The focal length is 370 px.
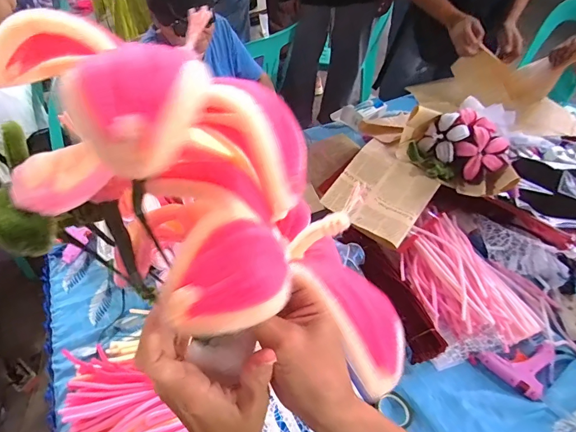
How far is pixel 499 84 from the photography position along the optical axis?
1097mm

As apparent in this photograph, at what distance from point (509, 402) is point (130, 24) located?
2113 mm

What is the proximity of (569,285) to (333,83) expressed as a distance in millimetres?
1441

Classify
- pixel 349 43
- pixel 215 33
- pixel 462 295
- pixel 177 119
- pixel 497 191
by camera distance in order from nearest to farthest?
pixel 177 119 < pixel 462 295 < pixel 497 191 < pixel 215 33 < pixel 349 43

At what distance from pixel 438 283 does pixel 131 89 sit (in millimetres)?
776

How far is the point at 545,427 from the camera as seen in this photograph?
0.65 meters

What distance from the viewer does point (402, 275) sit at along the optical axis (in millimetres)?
785

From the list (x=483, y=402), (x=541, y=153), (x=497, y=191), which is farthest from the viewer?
(x=541, y=153)

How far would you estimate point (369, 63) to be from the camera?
1.99 metres

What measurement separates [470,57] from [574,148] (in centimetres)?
37.7

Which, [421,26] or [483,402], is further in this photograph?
[421,26]

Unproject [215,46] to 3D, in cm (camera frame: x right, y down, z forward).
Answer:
(-23.2, -53.6, 116.6)

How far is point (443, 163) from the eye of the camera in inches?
35.39

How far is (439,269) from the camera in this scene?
0.78 meters

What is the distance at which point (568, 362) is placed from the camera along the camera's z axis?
0.73 meters

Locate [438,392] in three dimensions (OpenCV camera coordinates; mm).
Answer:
(257, 305, 668)

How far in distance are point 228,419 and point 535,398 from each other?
25.72 inches

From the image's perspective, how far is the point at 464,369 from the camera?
69.7 centimetres

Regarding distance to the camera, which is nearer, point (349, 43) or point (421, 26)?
point (421, 26)

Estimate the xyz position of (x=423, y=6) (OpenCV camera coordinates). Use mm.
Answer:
(417, -655, 1203)

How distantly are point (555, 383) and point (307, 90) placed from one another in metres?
1.62

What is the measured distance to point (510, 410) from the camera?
0.66 m

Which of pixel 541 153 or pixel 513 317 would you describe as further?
pixel 541 153
